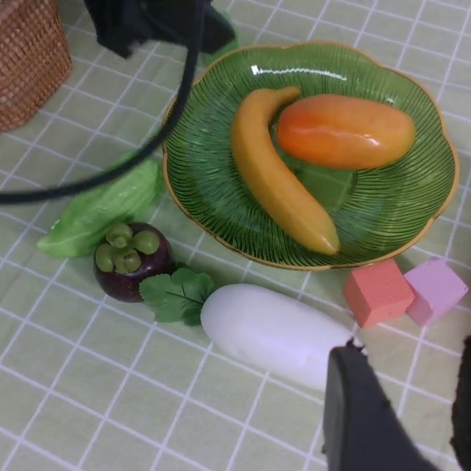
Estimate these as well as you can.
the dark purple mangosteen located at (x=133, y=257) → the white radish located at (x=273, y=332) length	115 millimetres
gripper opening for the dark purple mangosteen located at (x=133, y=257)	63 millimetres
